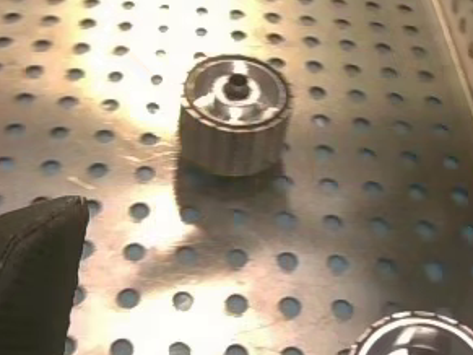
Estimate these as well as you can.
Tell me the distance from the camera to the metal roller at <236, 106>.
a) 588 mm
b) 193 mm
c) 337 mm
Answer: b)
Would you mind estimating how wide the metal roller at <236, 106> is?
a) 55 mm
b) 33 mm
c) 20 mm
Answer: b)
